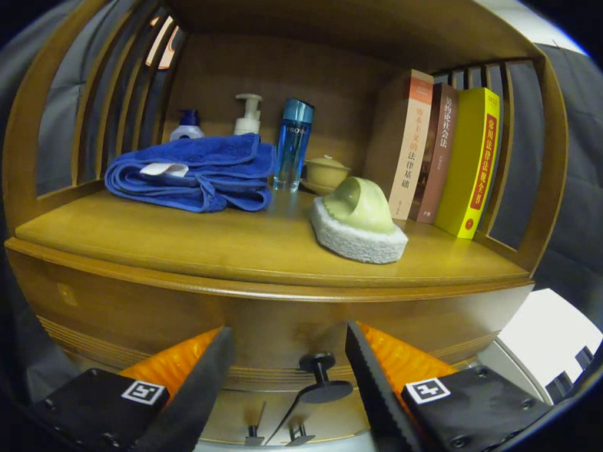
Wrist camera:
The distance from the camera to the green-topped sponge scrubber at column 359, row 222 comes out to 0.202 m.
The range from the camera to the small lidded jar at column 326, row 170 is 0.449 m.
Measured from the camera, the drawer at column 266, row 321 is 0.151 m away.
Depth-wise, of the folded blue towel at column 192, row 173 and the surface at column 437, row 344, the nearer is the surface at column 437, row 344.
